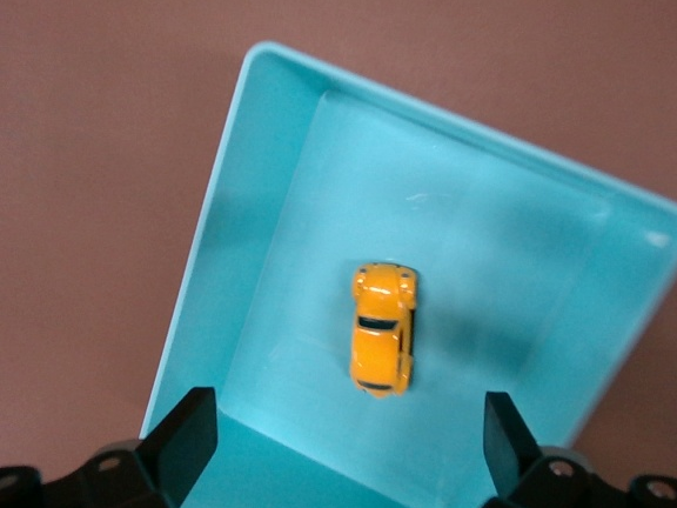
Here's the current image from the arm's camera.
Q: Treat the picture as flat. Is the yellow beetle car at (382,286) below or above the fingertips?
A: above
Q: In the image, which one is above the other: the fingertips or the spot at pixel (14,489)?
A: the fingertips
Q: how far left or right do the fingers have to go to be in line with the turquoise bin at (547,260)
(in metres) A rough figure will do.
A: right: 0.13
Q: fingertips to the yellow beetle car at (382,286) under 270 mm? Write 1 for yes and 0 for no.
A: 1
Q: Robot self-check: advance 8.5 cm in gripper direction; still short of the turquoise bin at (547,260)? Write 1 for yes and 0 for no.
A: 1
